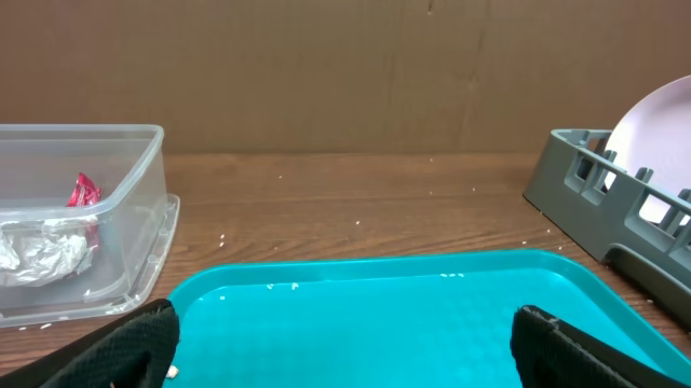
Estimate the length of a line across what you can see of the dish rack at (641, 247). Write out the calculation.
True size ~ 9.9 cm
Edges: (598, 259), (653, 187)
Size in pixels = sqrt((653 - 598)**2 + (259 - 187)**2) = 91 px
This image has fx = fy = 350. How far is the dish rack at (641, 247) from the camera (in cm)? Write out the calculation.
Depth = focal length * true size / size in pixels = 350 * 9.9 / 91 = 38.1 cm
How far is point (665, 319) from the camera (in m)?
0.33
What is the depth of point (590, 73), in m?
0.64
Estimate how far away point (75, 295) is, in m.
0.29
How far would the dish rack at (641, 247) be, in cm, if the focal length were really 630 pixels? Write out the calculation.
Depth = focal length * true size / size in pixels = 630 * 9.9 / 91 = 68.5 cm
